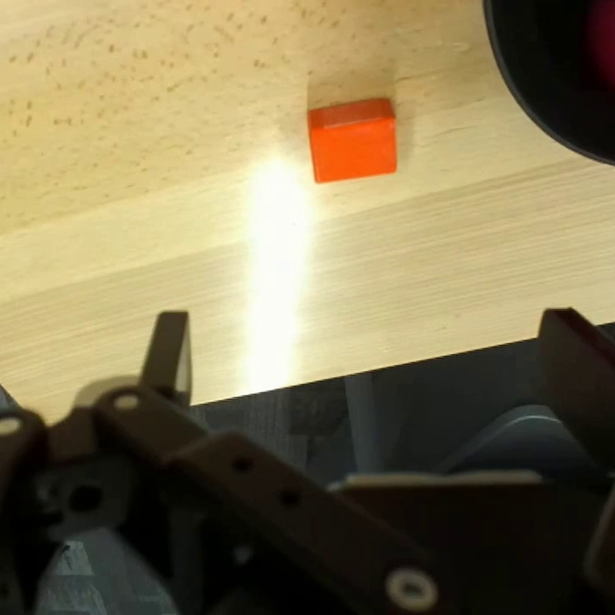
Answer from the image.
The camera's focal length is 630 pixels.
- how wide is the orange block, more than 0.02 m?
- yes
